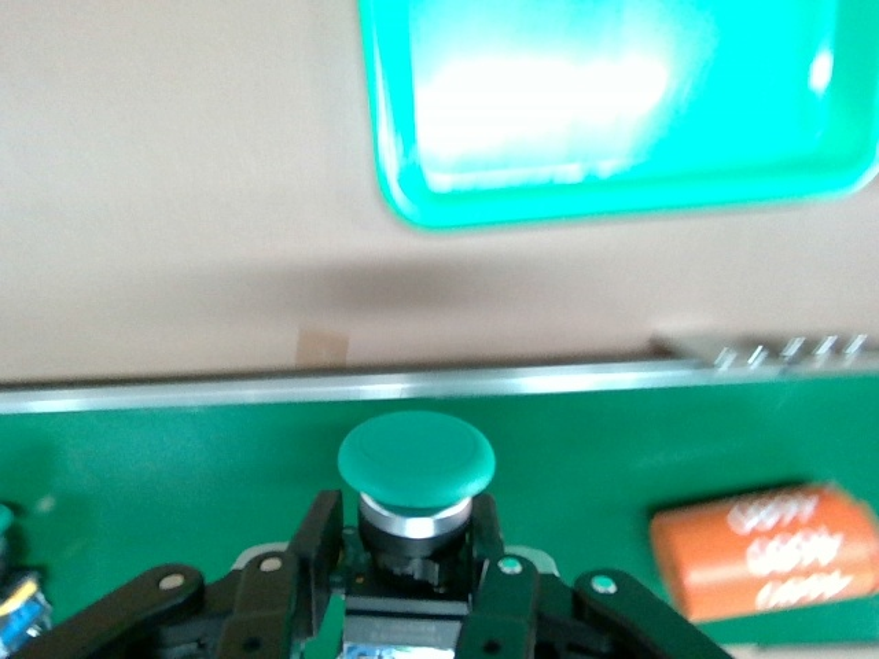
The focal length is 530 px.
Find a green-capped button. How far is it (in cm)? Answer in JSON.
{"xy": [422, 460], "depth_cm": 13.2}
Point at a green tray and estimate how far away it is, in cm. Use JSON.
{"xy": [519, 109], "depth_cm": 27.5}
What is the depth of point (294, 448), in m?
0.248
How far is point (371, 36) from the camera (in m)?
0.247
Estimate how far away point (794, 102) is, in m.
0.272
